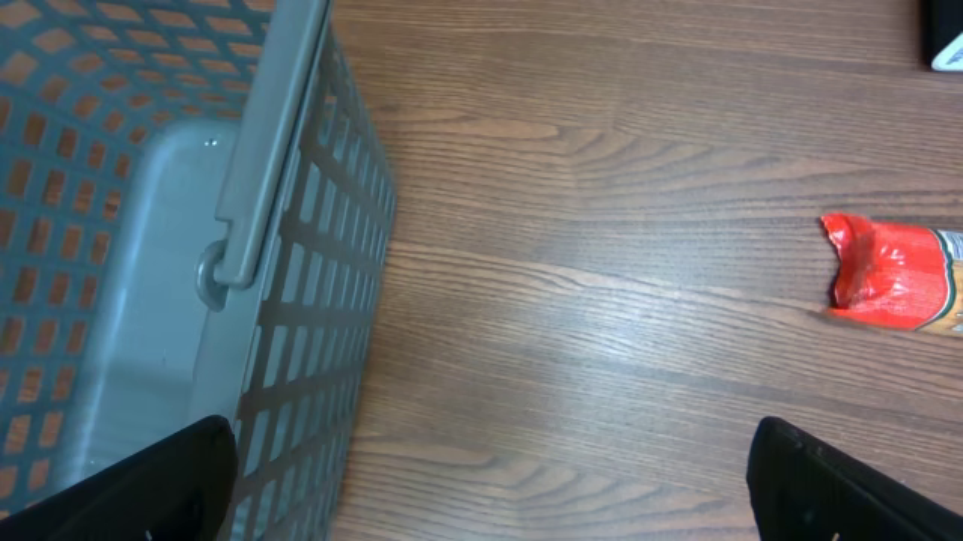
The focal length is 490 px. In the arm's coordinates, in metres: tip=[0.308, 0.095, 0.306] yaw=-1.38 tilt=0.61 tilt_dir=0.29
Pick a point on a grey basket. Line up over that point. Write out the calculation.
Grey basket: pixel (199, 190)
Spot straight below the gripper: (510, 370)
Gap right in the image ≈ -0.282 m
Gap up in the image ≈ 0.158 m
Image right, in the arm's axes = (cos(yaw), sin(yaw)) = (cos(-1.38), sin(-1.38)) = (0.190, -0.982)
Image up, in the arm's axes = (-sin(yaw), cos(yaw)) = (0.982, 0.190)
Move = gap right · image right + gap up · image up = -0.282 · (0.190, -0.982) + 0.158 · (0.982, 0.190) = (0.102, 0.307) m
Goal = tip + move = (0.308, 0.095) + (0.102, 0.307) = (0.410, 0.402) m
Distance to move = √(0.102² + 0.307²) = 0.324 m
Lined up already (within 0.02 m)? 0.324 ≥ 0.02, so no
